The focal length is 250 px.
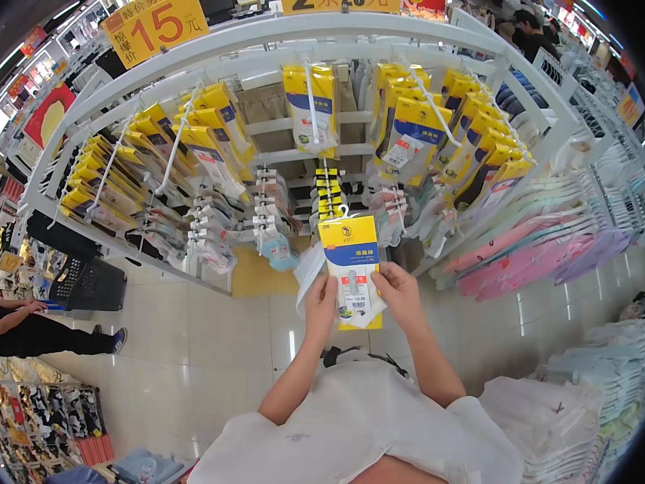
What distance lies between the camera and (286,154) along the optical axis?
24.57 inches

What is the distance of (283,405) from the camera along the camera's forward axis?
1.206 ft

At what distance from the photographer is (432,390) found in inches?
14.13

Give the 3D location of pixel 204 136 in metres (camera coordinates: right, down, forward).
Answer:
(-0.189, -0.174, 0.342)

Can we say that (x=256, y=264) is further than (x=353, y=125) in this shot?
Yes

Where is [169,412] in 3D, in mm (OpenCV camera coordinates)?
(-1144, 1300, 1274)

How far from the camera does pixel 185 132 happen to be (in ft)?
1.136

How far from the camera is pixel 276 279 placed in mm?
1541

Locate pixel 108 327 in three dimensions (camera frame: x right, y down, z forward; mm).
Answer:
(-1980, 784, 1552)

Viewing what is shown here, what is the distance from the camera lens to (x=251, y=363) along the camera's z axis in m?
1.467

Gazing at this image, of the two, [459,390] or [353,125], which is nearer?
[459,390]

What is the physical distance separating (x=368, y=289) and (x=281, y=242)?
308mm

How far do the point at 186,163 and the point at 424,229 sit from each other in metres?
0.725

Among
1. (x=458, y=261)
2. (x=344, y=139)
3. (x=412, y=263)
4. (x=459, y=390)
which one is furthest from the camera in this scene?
(x=412, y=263)

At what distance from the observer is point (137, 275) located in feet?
5.509

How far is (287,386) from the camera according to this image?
38.3 centimetres

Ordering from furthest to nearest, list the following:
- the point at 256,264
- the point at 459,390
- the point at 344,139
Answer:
the point at 256,264, the point at 344,139, the point at 459,390

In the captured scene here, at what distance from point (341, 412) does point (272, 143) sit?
32.87 inches

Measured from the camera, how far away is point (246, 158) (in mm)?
546

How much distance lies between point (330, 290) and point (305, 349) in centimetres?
11.6

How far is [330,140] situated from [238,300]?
53.07 inches

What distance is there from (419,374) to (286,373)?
0.251 m
